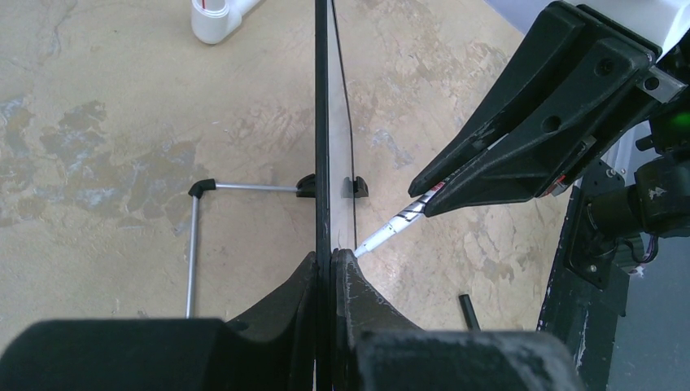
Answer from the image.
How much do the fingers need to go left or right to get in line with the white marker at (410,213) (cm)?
Best guess: 4.3cm to the right.
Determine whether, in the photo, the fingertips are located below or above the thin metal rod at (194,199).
In the photo, the fingertips are below the thin metal rod at (194,199).
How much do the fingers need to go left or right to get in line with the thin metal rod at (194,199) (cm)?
Best guess: 13.3cm to the left.
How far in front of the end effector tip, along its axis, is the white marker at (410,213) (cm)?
4.9cm more.
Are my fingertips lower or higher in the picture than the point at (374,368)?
The fingertips are higher in the picture.
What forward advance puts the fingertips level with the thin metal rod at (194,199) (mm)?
Roughly 130mm ahead of the tips.
